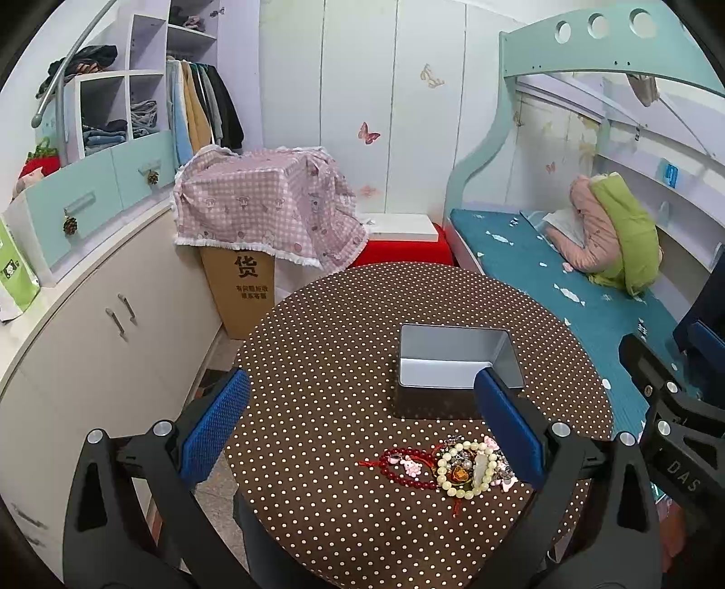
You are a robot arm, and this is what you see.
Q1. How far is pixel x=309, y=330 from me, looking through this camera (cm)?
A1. approx. 42.4 cm

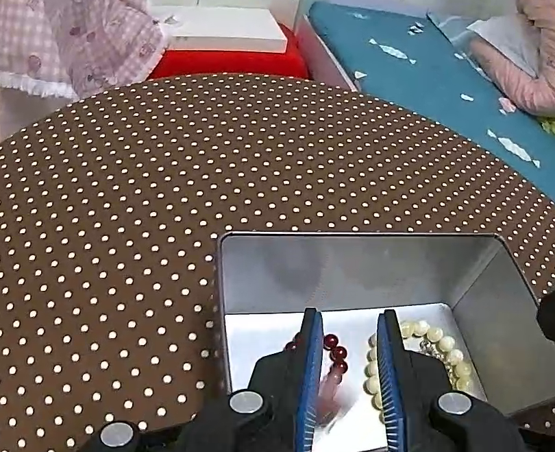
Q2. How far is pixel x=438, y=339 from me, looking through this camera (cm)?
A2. approx. 21.9 cm

